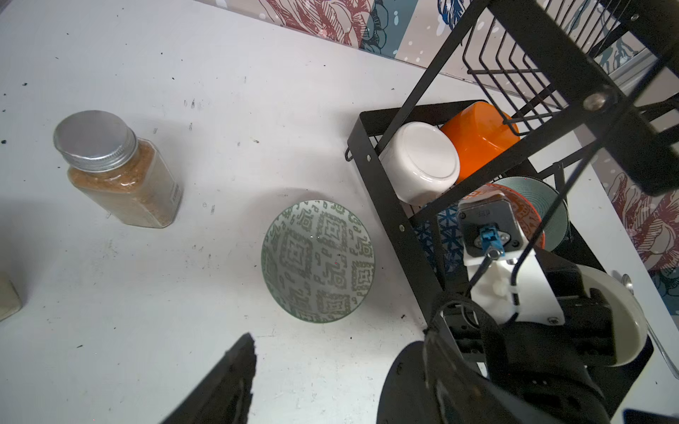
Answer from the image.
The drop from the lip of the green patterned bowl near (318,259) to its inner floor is 4.5 centimeters.
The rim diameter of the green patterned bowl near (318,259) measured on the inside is 10.9 centimeters.
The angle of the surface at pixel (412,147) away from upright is 89 degrees.
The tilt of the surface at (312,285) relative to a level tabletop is 15 degrees.
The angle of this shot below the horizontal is 61 degrees.
